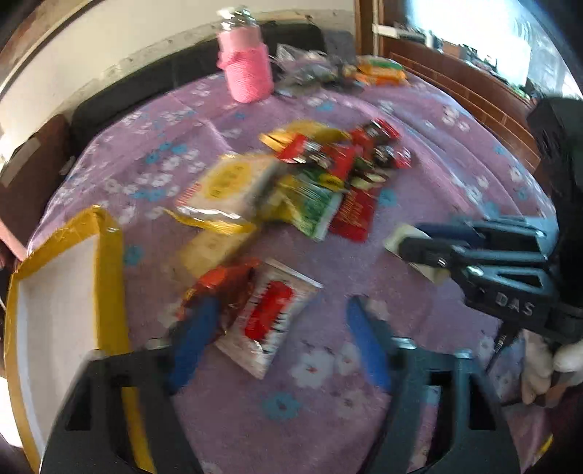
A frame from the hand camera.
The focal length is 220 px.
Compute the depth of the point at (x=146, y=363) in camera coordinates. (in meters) 0.063 meters
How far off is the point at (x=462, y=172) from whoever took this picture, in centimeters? 19.4 centimeters
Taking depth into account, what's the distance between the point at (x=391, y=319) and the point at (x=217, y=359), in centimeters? 11.7 centimeters
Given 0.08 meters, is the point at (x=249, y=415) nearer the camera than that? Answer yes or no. No
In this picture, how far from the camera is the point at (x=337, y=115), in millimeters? 273 millimeters
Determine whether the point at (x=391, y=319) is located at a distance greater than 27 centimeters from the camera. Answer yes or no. No
